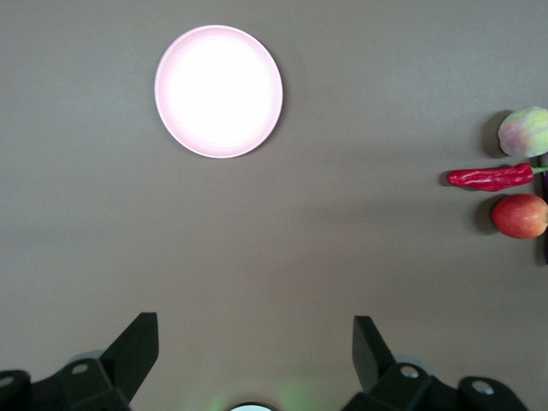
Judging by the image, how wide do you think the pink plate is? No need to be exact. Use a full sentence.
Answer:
The width across the pink plate works out to 20 centimetres.
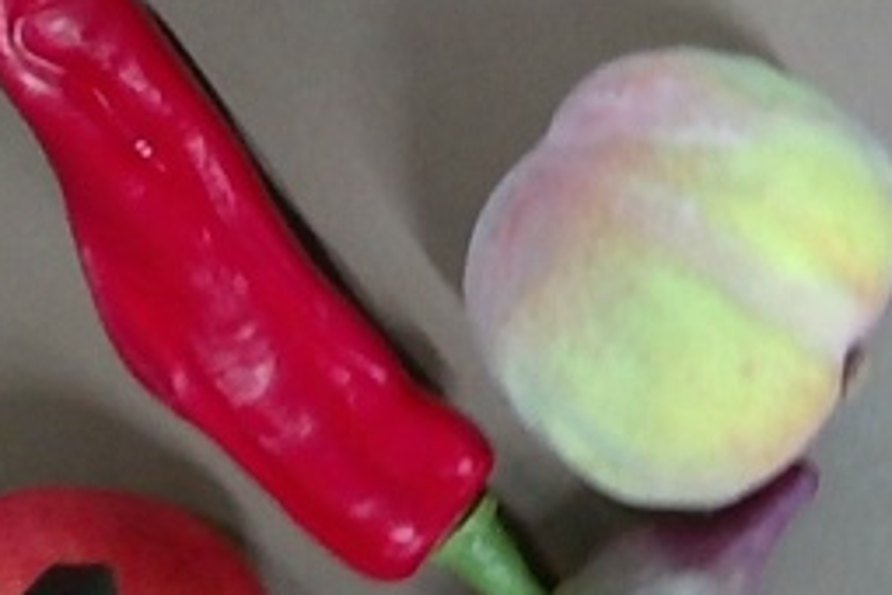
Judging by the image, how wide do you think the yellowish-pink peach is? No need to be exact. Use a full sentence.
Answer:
The width across the yellowish-pink peach works out to 7 centimetres.
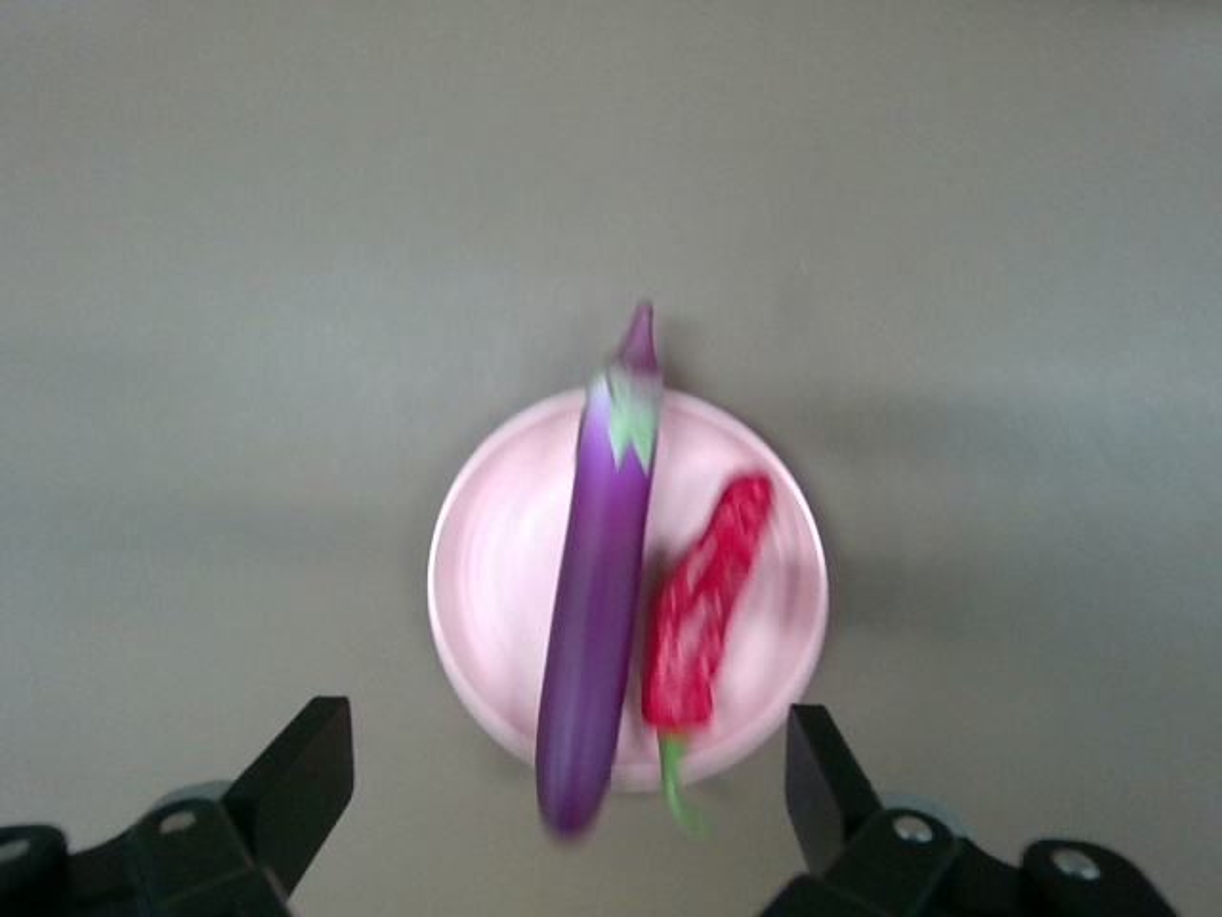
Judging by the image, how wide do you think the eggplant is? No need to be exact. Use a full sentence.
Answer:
The width across the eggplant works out to 4 centimetres.
